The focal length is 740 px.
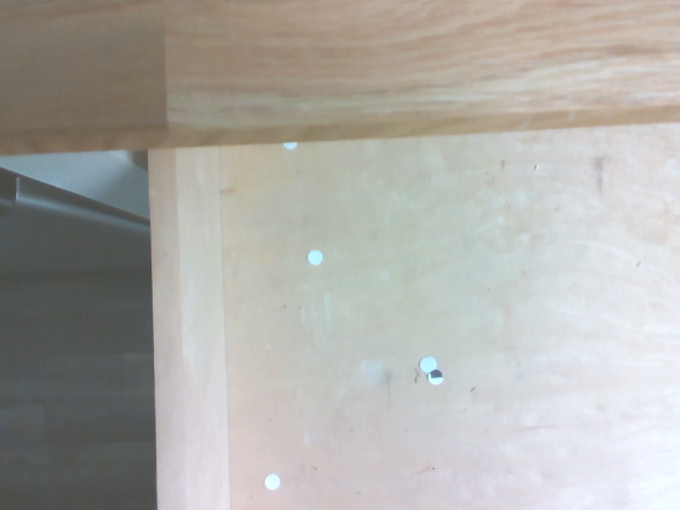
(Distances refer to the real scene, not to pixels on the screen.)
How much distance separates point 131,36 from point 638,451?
32.3 centimetres

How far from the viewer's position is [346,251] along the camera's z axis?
39.9 cm

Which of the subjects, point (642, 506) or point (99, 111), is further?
point (642, 506)

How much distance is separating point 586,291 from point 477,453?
0.338ft

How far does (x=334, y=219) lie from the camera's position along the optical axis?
0.400 metres

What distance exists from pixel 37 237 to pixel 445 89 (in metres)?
1.046

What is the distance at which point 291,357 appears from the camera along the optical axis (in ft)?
1.311

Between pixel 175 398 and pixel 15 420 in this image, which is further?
pixel 15 420

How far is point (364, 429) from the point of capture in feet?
1.301

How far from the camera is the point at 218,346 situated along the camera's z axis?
1.300ft

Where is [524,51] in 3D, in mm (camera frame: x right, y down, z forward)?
(49, -55, 200)

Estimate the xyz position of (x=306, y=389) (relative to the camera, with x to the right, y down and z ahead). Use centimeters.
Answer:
(-1.8, 7.2, 39.9)

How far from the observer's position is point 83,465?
1.116 metres

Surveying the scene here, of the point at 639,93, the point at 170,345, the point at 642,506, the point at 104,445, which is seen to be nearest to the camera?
the point at 639,93

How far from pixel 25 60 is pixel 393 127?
0.102 m

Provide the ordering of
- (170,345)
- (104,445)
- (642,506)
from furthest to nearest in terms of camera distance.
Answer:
(104,445) → (642,506) → (170,345)

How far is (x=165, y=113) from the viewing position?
0.204 metres

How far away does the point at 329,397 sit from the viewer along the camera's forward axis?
39.8 centimetres

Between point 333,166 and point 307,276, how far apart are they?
0.061 metres

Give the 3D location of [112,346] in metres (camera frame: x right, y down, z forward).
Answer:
(-0.335, 0.136, 1.122)

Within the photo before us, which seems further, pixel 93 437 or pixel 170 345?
pixel 93 437

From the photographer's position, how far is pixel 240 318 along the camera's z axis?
40.2cm
